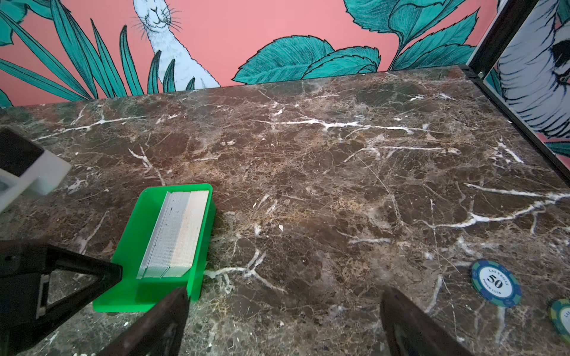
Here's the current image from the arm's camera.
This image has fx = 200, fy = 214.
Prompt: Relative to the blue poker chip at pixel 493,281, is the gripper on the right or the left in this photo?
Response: Left

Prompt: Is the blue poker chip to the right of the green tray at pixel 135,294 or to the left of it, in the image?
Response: Right

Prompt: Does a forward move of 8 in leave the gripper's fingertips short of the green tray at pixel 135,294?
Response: No

